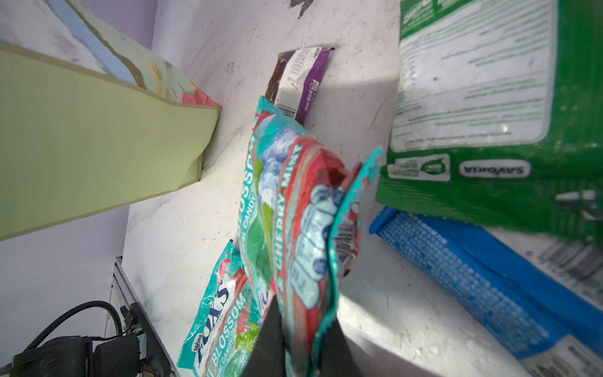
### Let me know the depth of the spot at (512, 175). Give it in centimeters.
approx. 8.6 centimeters

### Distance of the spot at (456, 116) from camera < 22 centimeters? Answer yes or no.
yes

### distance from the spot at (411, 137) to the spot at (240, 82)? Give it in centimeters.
approx. 22.2 centimeters

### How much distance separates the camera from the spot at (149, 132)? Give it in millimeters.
approx. 190 millimeters

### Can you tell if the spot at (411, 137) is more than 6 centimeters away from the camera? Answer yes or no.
yes

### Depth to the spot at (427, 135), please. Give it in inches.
approx. 3.9 inches

